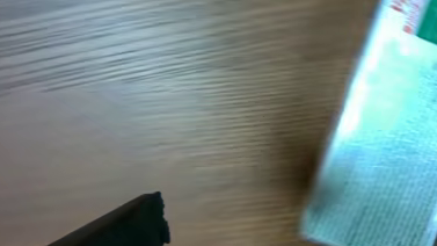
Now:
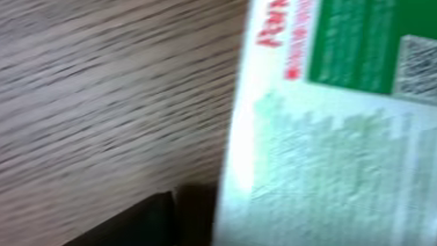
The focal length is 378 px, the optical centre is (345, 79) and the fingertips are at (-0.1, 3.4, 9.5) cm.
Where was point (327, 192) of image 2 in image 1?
[414, 103]
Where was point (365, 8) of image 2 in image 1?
out of view
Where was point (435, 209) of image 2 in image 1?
out of view
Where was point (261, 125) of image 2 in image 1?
[384, 57]
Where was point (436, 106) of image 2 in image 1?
out of view
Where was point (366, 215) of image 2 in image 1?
[434, 121]
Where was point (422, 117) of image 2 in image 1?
out of view
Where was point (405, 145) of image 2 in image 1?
out of view
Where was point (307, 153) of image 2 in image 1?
[408, 78]
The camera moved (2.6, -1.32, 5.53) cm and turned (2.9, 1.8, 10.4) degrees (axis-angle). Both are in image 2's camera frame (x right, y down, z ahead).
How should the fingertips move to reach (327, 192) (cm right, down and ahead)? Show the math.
In image 1: (414, 103)
Lens distortion: small
Without the rotation = (414, 103) rotated by (-2.9, -1.8, -10.4) degrees = (407, 110)
Parallax in y = 110 - 192 = -82 px
Pixels from centre = 110 - 79 = 31 px
Depth = (focal length × move down - pixels from centre × move ahead) / parallax = (378 × (-1.32) - 31 × 5.53) / (-82) = (-498.96 - 171.43) / (-82) = -670.39 / (-82) = 8.2 cm
Right of the camera = (x - centre x) × depth / focal length = (327 - 345) × 8.2 / 378 = -0.4 cm
Down from the camera = (y - centre y) × depth / focal length = (192 - 79) × 8.2 / 378 = 2.5 cm
From the fingertips = (right, down, depth) - fingertips = (-0.4, 2.5, 8.2) - (-0.1, 3.4, 9.5) = (-0.3, -0.9, -1.3) cm
Is that point where the fingertips would close? maybe
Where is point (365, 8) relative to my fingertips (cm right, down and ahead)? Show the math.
In image 1: out of view, so can't triangulate
Depth ≈ 8.2 cm
Right of the camera = (x - centre x) × depth / focal length = (365 - 345) × 8.2 / 378 = 0.4 cm
Down from the camera = (y - centre y) × depth / focal length = (8 - 79) × 8.2 / 378 = -1.5 cm
From the fingertips = (right, down, depth) - fingertips = (0.4, -1.5, 8.2) - (-0.1, 3.4, 9.5) = (0.5, -4.9, -1.3) cm
Is that point where the fingertips would close? no
